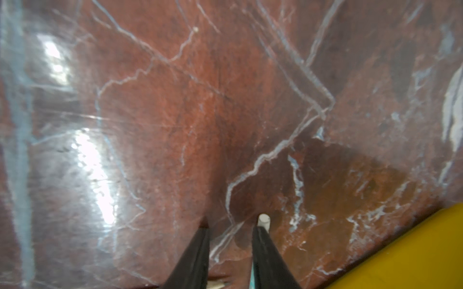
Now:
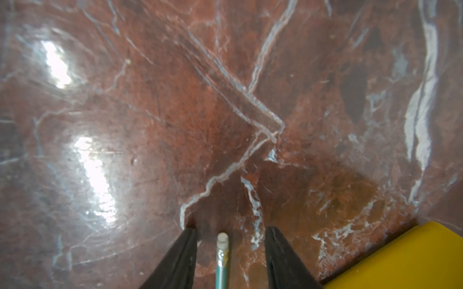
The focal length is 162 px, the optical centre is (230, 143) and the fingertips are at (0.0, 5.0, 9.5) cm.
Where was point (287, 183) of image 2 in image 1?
[330, 162]
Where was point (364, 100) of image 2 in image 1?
[410, 78]
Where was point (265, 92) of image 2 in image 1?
[320, 66]
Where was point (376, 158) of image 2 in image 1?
[414, 138]
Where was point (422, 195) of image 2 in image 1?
[450, 177]
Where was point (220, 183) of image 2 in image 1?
[268, 161]
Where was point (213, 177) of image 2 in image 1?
[262, 155]
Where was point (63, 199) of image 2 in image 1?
[116, 176]
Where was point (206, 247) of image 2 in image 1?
[247, 228]
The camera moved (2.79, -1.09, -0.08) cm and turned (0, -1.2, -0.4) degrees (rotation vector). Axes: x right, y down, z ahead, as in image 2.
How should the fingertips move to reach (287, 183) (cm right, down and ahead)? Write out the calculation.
In image 1: (330, 162)
Lens distortion: small
Corrected for the turn = (330, 162) rotated by (0, 1.2, 0.4) degrees = (335, 163)
Disparity in x = 335 - 287 = 48 px
Pixels from centre = 335 - 230 = 105 px
Depth = (focal length * move right - pixels from centre * move ahead) / disparity = (162 * 2.79 - 105 * (-0.08)) / 48 = (451.98 - (-8.4)) / 48 = 460.38 / 48 = 9.6 cm
Right of the camera ≈ 3.4 cm
Down from the camera ≈ 2.2 cm
From the fingertips = (right, down, depth) - fingertips = (3.4, 2.2, 9.6) - (0.0, 5.0, 9.5) = (3.4, -2.8, 0.1) cm
Would closing now pinch that exact spot? no
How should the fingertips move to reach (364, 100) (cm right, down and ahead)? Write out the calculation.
In image 1: (410, 78)
Lens distortion: small
Corrected for the turn = (410, 78) rotated by (0, 1.2, 0.4) degrees = (418, 78)
Disparity in x = 418 - 364 = 54 px
Pixels from centre = 418 - 230 = 188 px
Depth = (focal length * move right - pixels from centre * move ahead) / disparity = (162 * 2.79 - 188 * (-0.08)) / 54 = (451.98 - (-15.04)) / 54 = 467.02 / 54 = 8.6 cm
Right of the camera = (x - centre x) * depth / focal length = (364 - 230) * 8.6 / 162 = 7.1 cm
Down from the camera = (y - centre y) * depth / focal length = (100 - 143) * 8.6 / 162 = -2.3 cm
From the fingertips = (right, down, depth) - fingertips = (7.1, -2.3, 8.6) - (0.0, 5.0, 9.5) = (7.1, -7.3, -0.9) cm
Would closing now pinch that exact spot? no
